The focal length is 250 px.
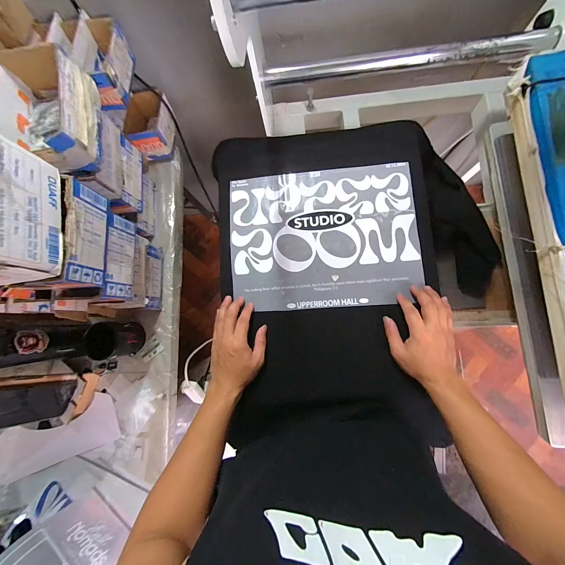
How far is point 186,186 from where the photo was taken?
940 millimetres

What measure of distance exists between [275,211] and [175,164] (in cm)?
38.2

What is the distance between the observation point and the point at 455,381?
1.266 ft

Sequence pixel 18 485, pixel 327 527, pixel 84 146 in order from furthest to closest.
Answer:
pixel 18 485, pixel 84 146, pixel 327 527

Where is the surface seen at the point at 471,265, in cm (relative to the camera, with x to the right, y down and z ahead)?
(38.7, -3.4, 52.2)

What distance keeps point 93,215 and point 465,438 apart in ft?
2.057

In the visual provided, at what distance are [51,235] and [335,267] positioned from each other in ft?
1.385

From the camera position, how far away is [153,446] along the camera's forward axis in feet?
1.972

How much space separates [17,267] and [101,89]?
1.339 ft

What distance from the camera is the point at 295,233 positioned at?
0.497m

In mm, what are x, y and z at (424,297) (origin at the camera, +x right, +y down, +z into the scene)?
(239, 26, 430)

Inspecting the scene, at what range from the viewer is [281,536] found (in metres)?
0.206

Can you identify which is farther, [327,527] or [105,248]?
[105,248]

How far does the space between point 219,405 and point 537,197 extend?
57.8 cm

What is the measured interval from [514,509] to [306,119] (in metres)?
0.810

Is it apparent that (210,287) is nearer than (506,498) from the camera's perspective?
No

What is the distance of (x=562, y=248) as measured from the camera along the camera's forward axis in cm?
34.6

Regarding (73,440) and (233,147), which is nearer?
(233,147)

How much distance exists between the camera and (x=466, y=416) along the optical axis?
359 millimetres

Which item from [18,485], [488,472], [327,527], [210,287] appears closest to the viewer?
[327,527]

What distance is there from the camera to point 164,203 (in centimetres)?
67.6

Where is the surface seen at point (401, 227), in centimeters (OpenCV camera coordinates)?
(22.3, -10.3, 47.9)

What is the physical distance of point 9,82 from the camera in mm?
401
